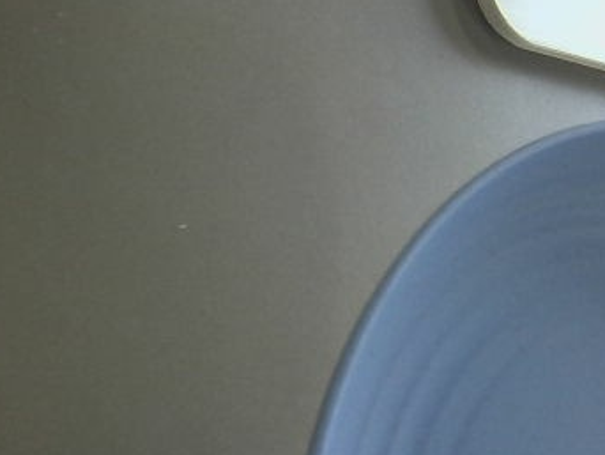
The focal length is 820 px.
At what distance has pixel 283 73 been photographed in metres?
0.331

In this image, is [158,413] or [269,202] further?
[269,202]

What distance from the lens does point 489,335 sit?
199mm

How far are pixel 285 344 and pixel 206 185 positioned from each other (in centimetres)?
6.8

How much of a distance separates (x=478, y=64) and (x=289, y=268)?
6.04 inches

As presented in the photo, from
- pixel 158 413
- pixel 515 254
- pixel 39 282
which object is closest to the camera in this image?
pixel 515 254

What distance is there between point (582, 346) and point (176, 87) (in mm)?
167

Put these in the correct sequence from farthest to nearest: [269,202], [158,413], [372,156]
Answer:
1. [372,156]
2. [269,202]
3. [158,413]

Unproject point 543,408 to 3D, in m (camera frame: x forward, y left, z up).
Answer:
(0.206, -0.058, -0.043)

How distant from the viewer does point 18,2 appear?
10.49 inches

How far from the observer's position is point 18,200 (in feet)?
0.855

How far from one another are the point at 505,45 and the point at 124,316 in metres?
0.245

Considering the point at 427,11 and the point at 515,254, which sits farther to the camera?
the point at 427,11

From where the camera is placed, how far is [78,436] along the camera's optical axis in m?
0.266

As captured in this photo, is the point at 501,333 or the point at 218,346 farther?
the point at 218,346

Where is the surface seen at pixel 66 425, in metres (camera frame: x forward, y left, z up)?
(0.263, 0.076, -0.064)

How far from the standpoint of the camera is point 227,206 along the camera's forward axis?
1.012 ft

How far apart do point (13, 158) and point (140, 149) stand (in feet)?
0.152

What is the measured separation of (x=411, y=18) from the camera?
37.7 cm

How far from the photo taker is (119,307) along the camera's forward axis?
278 millimetres

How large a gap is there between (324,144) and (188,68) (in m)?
0.068

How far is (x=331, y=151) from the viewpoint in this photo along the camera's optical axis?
341 mm

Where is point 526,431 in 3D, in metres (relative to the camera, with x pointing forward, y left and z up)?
(0.203, -0.053, -0.048)
